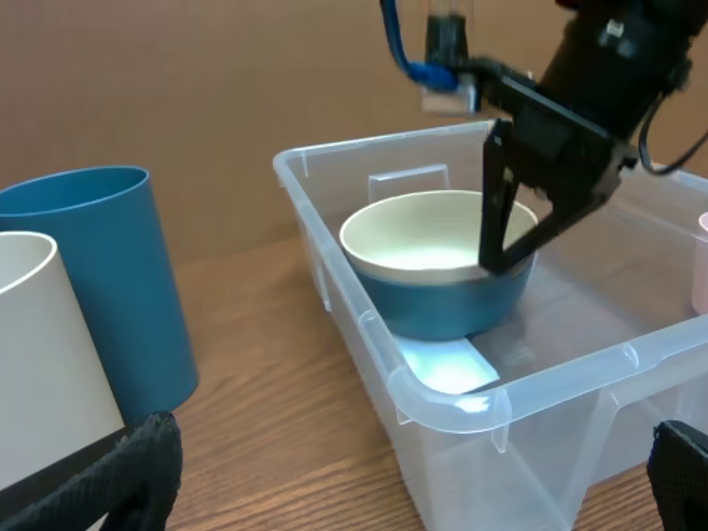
**Question:** How far apart are the jaw tips and the bowl located at (409,238)? Measure in cm. Just the number.
**Answer:** 37.9

**Question:** Ignoring left-right and up-down, how far ahead of the fingers along the approach axis is the white cup located at (31,407)? Measure in cm. Just the number.
**Answer:** 8.8

**Question:** Which way is the white cup located at (31,407) from the fingertips, left or right, and how far? Measure in cm.
**Answer:** left 16.9

